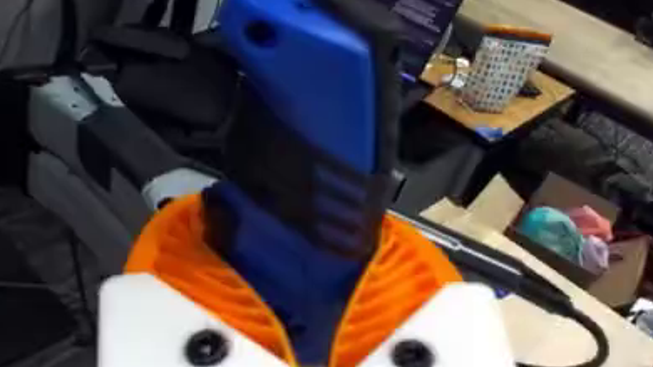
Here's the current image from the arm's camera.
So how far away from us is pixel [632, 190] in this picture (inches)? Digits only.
102.2
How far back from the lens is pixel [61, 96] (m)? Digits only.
0.478
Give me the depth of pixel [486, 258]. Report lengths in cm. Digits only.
29.7
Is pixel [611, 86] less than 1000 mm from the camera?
No.
